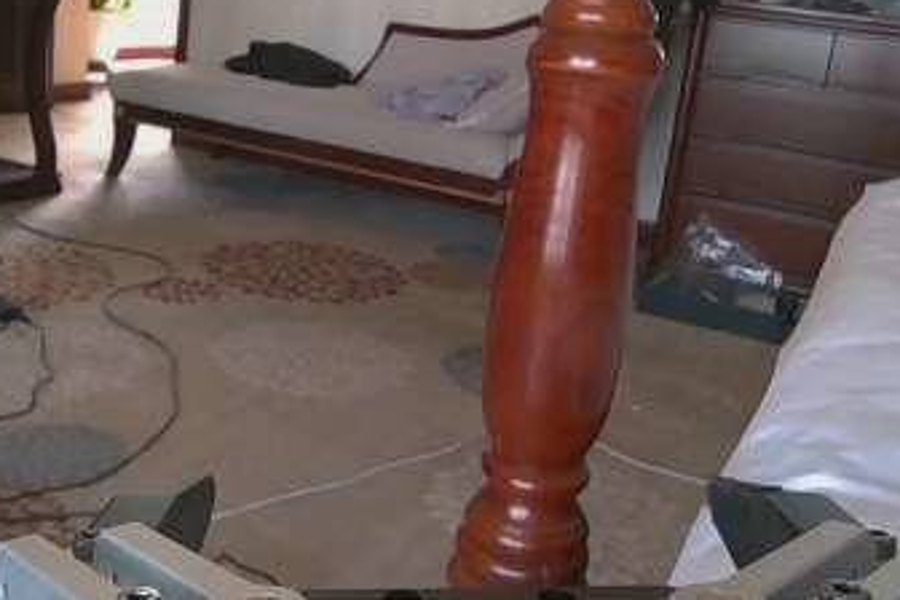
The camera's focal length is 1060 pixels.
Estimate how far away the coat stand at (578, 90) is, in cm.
68.3
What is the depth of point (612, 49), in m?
0.668
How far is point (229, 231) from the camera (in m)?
3.219
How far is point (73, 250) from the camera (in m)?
2.845
